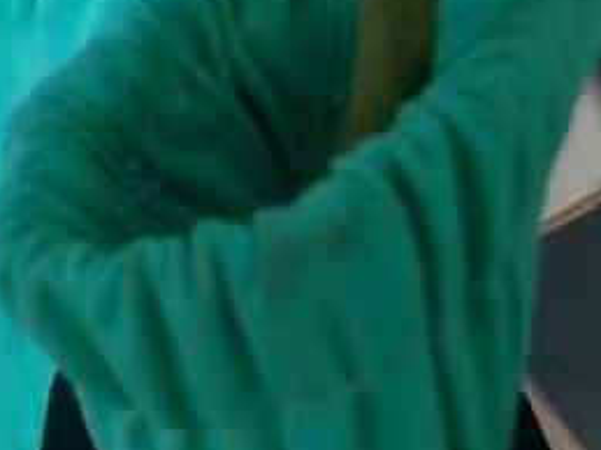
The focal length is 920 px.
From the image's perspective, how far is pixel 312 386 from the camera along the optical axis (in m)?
0.06

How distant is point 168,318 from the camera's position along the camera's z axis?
5.8cm

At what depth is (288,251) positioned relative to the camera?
60 millimetres

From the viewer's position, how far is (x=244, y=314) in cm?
5.9

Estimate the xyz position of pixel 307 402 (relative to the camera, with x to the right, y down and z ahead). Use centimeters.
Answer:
(0.0, 1.1, 6.2)

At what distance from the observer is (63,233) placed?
2.43 inches

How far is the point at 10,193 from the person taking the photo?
2.40 inches

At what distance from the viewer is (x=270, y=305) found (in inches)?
2.34

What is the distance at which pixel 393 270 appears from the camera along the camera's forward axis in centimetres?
6.3

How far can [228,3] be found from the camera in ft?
0.22
